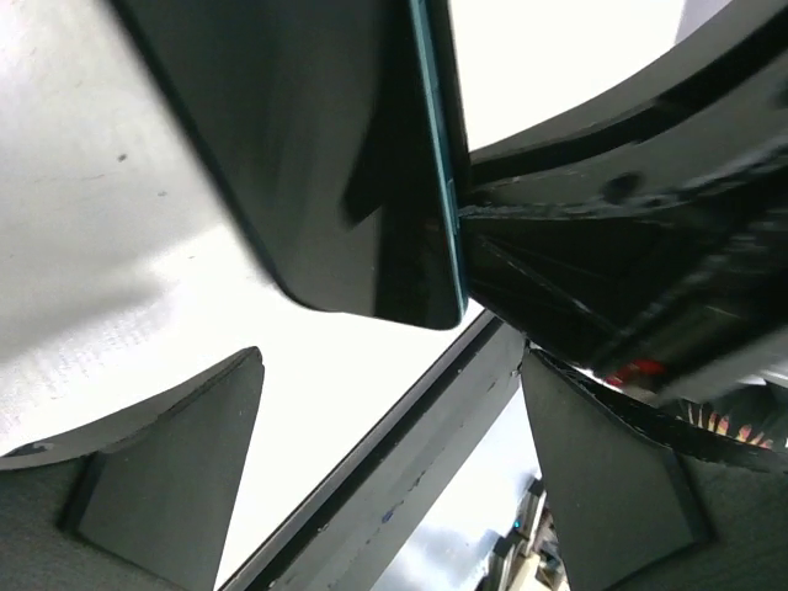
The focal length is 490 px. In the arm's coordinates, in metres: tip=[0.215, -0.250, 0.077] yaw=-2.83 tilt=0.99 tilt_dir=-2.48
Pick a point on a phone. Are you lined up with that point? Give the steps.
Phone: at (304, 101)
Spot straight below the gripper: (258, 297)
Gap right in the picture ≈ -0.005 m, after correcting for the viewing angle (in raw pixels, the point is right of the landing spot)
Gap up in the picture ≈ 0.074 m
Picture right, in the arm's axes = (cos(yaw), sin(yaw)) = (cos(-2.83), sin(-2.83)) = (-0.952, -0.307)
Picture up, in the arm's axes = (-sin(yaw), cos(yaw)) = (0.307, -0.952)
Move = gap right * picture right + gap up * picture up = -0.005 * (-0.952, -0.307) + 0.074 * (0.307, -0.952) = (0.027, -0.069) m
Goal = tip + move = (0.215, -0.250) + (0.027, -0.069) = (0.242, -0.319) m
Length of the move = sqrt(0.027^2 + (-0.069)^2) = 0.074 m
Lined up (within 0.02 m)? 0.074 >= 0.02, so no
